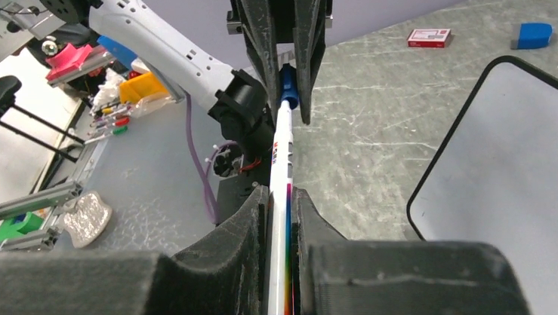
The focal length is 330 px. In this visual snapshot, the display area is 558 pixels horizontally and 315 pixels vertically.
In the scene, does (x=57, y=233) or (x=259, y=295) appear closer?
(x=259, y=295)

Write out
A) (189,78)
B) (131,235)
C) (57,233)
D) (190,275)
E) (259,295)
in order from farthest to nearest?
(57,233) > (131,235) > (189,78) > (259,295) > (190,275)

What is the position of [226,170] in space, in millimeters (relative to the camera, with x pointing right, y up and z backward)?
(-95, -24, -599)

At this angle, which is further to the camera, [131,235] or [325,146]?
[131,235]

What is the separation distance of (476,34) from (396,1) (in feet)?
0.600

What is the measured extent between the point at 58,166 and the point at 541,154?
116.49 inches

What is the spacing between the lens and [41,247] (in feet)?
2.228

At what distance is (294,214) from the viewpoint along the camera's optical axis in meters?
0.125

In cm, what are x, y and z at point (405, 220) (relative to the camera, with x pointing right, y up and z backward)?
(16.2, -8.1, -41.1)

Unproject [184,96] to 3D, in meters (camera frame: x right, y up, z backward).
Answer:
(-0.242, 0.157, -0.854)

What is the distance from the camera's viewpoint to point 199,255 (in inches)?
2.97

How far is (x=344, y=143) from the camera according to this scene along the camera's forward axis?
0.535m

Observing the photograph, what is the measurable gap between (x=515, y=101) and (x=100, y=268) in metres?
0.310

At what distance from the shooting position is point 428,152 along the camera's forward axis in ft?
1.504

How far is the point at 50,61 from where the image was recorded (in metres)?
1.264

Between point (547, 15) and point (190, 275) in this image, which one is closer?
point (190, 275)

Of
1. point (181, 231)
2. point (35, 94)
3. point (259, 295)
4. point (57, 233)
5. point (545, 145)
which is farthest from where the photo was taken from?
point (35, 94)

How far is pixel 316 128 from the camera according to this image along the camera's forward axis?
584 mm

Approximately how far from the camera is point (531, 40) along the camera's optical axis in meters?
0.485

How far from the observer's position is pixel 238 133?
50.8 cm

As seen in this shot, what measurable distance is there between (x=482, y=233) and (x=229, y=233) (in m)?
0.283

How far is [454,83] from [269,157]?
330mm

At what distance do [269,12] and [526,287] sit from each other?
284mm
